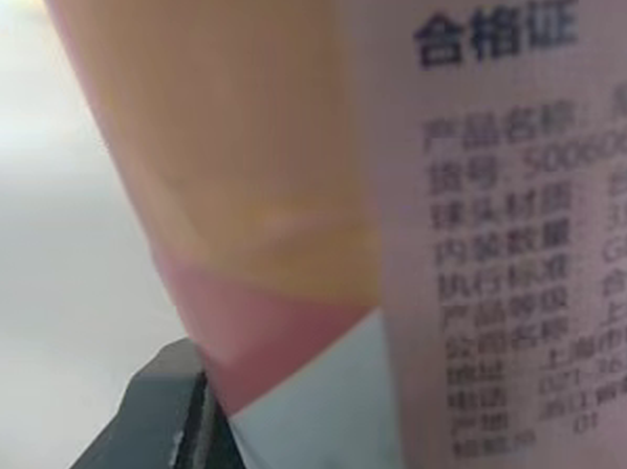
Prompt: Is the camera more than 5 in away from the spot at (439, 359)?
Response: no

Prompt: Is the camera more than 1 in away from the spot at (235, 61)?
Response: yes

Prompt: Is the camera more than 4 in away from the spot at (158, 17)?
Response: no

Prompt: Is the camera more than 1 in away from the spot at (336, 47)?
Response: yes

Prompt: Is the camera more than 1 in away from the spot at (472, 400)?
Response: yes

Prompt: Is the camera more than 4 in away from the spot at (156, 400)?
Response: no

